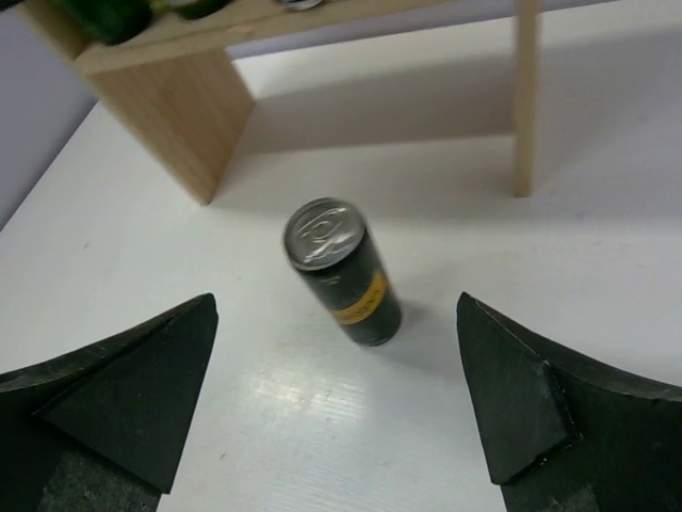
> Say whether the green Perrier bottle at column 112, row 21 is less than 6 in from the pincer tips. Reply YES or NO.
NO.
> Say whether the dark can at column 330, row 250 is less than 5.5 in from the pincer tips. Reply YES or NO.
YES.
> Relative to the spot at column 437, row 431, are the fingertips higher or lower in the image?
Higher.
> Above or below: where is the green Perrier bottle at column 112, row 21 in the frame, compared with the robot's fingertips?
Above.
